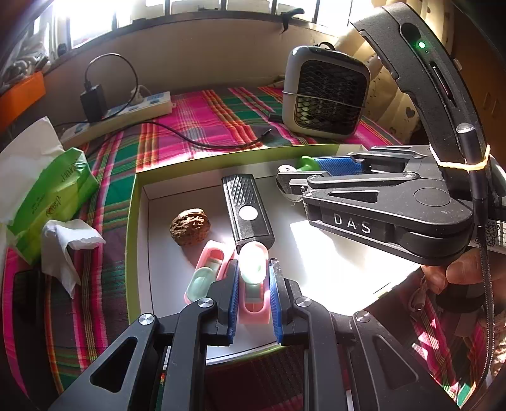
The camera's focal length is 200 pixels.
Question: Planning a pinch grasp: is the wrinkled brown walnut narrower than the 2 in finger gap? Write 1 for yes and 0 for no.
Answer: 1

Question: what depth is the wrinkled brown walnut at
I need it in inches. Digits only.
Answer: 4.9

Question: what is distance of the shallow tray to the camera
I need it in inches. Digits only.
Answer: 4.6

